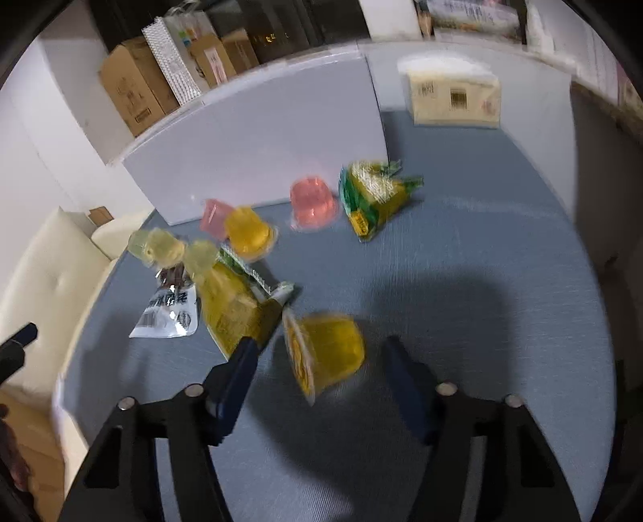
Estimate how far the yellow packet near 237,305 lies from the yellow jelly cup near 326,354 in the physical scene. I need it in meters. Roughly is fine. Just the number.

0.06

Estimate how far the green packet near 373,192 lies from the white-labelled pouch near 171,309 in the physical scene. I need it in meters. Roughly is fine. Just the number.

0.18

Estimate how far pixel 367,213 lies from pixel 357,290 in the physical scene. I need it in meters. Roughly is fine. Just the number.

0.06

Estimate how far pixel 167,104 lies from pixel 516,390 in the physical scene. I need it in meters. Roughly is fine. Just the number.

1.06

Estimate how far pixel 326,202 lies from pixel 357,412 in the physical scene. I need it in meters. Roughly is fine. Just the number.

0.15

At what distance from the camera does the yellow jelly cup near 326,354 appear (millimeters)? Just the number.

112

